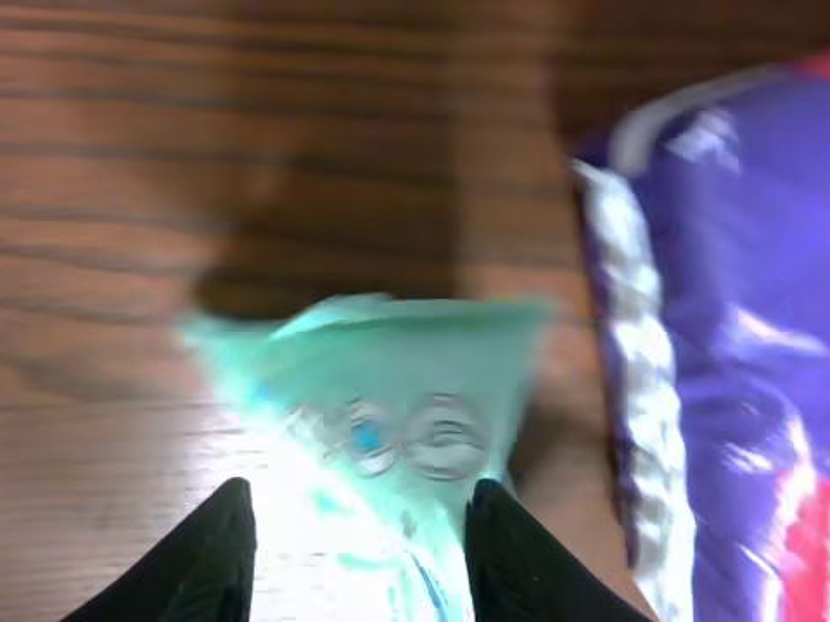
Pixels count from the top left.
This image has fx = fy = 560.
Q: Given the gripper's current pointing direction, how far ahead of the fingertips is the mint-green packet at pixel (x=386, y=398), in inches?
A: 1.8in
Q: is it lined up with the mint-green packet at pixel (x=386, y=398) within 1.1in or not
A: yes
